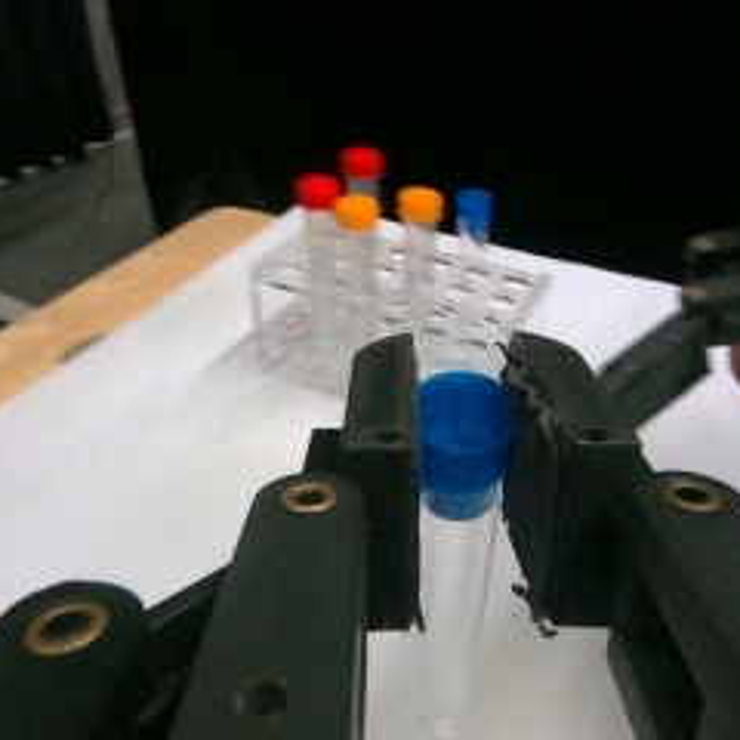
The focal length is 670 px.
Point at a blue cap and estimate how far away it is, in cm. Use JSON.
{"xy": [464, 436], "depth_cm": 9.0}
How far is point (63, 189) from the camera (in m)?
2.19
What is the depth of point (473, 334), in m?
0.34
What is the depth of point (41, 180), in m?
2.25
